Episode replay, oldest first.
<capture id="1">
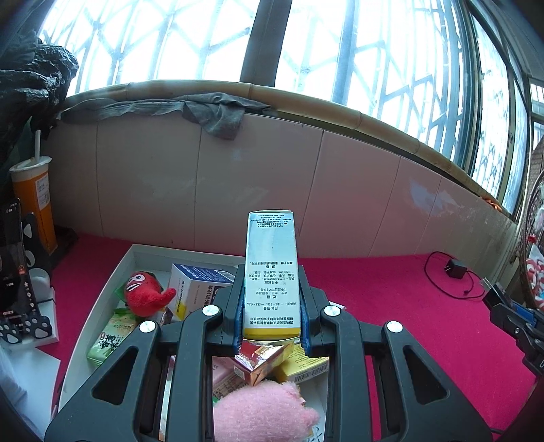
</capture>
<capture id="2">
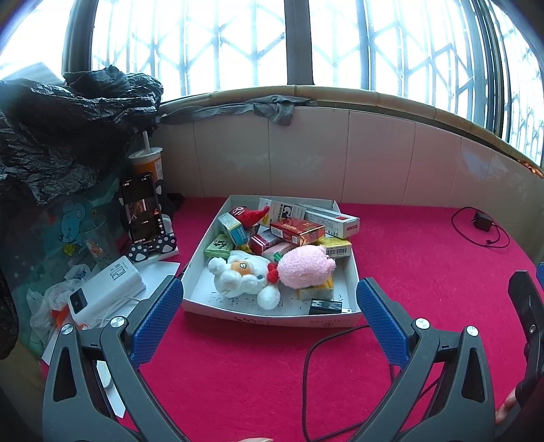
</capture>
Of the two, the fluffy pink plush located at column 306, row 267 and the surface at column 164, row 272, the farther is the surface at column 164, row 272.
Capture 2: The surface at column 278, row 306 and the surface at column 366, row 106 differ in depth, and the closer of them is the surface at column 278, row 306.
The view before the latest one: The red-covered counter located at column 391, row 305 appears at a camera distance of 12.4 inches.
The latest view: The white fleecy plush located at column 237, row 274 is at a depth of 10.3 inches.
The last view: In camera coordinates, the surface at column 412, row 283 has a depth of 11.9 inches.
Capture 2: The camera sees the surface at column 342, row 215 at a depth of 14.5 inches.
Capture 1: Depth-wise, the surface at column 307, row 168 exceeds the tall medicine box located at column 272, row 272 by 10.0 inches.
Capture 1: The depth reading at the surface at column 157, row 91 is 10.2 inches.
